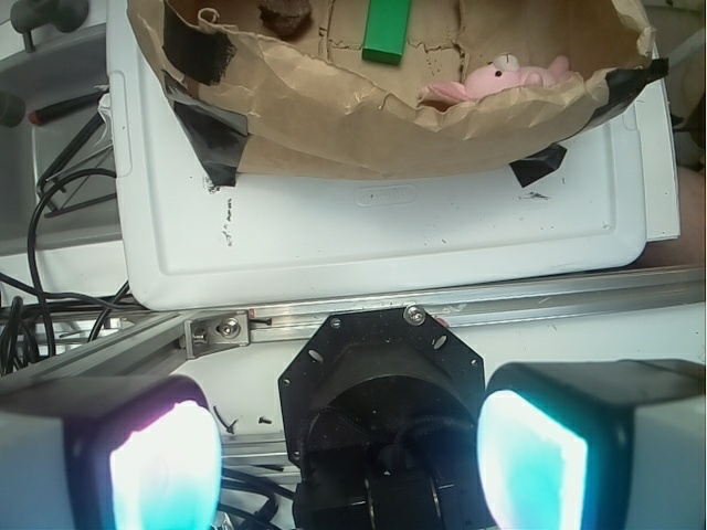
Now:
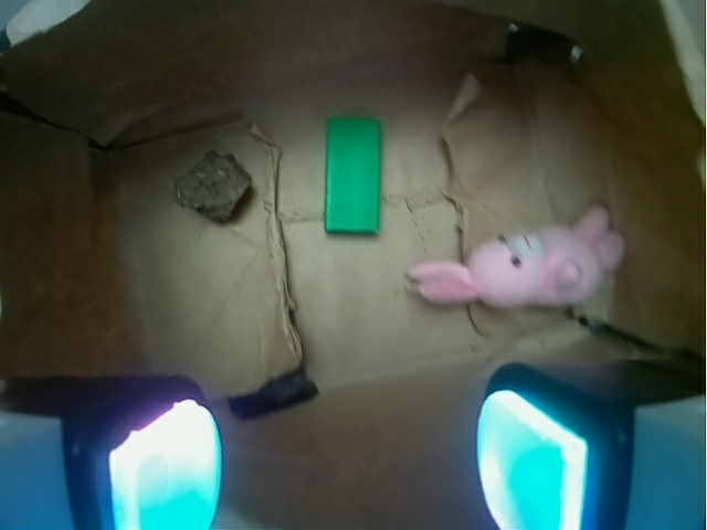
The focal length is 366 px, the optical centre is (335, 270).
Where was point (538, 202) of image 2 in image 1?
[520, 58]
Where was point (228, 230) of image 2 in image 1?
[289, 45]
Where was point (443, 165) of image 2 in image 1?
[455, 21]
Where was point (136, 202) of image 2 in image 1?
[221, 17]
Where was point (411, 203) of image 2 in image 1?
[427, 47]
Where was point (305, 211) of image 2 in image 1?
[348, 41]
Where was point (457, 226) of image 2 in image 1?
[460, 67]
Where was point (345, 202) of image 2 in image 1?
[380, 33]
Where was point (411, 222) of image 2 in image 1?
[426, 60]
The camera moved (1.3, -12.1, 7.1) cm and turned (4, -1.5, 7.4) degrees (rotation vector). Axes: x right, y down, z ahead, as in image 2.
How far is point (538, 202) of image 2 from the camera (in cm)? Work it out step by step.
Same point in image 1: (520, 58)
Lens distortion: too large to triangulate
Estimated depth ≈ 19.9 cm
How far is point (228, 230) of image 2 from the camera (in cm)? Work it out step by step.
Same point in image 1: (289, 45)
Lens distortion: small
Corrected for the turn = (289, 45) rotated by (-4, 1.5, -7.4) degrees = (274, 86)
Parallax in y = 86 - 230 = -144 px
Pixels from centre = 86 - 270 = -184 px
Depth = (focal length × move down - pixels from centre × move ahead) / parallax = (366 × (-12.1) - (-184) × 7.1) / (-144) = (-4428.6 - (-1306.4)) / (-144) = -3122.2 / (-144) = 21.7 cm
